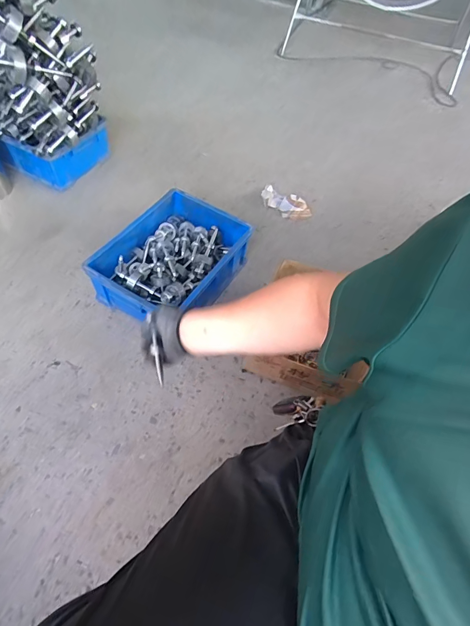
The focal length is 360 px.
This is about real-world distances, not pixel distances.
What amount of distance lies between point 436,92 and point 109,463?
272.6 cm

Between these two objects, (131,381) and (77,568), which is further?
(131,381)

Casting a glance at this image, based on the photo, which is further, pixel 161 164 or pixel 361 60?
pixel 361 60

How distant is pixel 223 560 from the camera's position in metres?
0.32

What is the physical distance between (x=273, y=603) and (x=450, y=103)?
9.380 ft

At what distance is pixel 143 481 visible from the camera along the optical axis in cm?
77.9

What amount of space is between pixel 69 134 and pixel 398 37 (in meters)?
2.24

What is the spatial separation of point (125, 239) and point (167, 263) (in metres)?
0.15

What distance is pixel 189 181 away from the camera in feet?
4.61

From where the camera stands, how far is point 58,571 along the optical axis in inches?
26.50

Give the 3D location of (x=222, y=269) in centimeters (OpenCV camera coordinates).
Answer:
(-3.5, -12.3, 100.2)

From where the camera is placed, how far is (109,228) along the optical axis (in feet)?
4.02

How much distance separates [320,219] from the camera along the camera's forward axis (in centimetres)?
134.4

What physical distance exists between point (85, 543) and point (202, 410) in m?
0.35

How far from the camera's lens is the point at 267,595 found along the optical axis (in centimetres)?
31.6

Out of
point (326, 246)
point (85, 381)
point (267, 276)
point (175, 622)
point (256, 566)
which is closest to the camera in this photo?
point (175, 622)

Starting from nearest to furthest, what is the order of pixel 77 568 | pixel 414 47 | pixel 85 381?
pixel 77 568 < pixel 85 381 < pixel 414 47

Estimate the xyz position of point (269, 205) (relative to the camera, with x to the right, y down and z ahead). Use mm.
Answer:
(133, -410, 1355)

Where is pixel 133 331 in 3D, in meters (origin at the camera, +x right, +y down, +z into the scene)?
(-0.276, 0.051, 0.969)

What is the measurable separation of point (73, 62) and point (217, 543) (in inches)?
47.89

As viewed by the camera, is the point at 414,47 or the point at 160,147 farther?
the point at 414,47

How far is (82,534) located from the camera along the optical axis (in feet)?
2.34

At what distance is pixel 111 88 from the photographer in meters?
1.76
